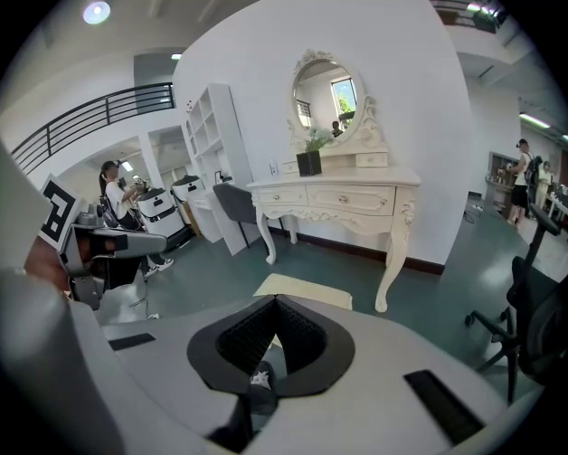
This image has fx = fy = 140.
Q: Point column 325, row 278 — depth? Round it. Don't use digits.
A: three feet
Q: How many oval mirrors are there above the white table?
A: Just one.
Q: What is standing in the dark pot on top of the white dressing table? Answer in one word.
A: Plant
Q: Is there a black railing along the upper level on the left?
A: Yes, there is.
